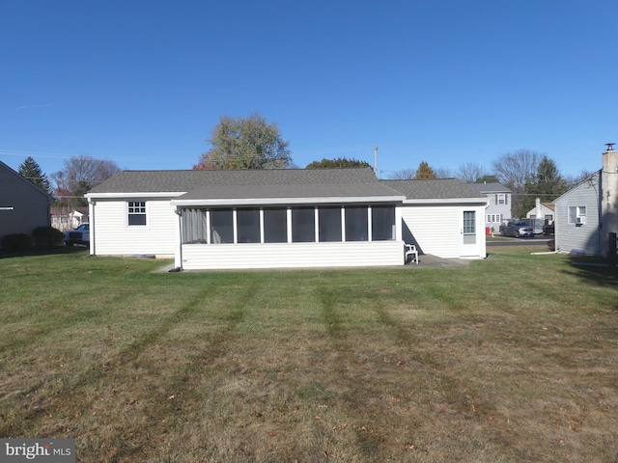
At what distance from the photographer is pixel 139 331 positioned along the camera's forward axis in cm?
780

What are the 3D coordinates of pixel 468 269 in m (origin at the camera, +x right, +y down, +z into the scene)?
(5.04, 1.20, 15.20)

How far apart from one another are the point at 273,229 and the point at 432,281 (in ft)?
19.5

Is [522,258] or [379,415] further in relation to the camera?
[522,258]

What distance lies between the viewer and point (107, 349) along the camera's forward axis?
6.75m

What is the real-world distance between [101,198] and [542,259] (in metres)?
18.6

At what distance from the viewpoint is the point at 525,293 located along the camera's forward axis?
440 inches

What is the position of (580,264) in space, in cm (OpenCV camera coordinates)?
(1020, 125, 1809)

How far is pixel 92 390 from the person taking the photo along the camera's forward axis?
522 centimetres

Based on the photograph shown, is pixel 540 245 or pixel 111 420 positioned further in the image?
pixel 540 245

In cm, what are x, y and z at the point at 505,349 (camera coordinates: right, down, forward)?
(275, 165, 675)

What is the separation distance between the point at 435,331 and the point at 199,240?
10.8 meters

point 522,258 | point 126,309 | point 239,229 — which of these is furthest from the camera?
point 522,258

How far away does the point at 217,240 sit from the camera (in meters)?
16.6

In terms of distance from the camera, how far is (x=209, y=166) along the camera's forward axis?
50375 mm

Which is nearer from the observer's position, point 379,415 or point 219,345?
point 379,415

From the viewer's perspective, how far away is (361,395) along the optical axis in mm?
5086

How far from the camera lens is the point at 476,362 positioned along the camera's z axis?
6180 mm

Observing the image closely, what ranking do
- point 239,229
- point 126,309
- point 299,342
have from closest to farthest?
point 299,342 < point 126,309 < point 239,229

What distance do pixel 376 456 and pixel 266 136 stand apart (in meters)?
47.7

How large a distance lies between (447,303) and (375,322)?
7.77ft

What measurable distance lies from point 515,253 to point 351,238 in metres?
12.0

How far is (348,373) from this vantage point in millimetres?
5789
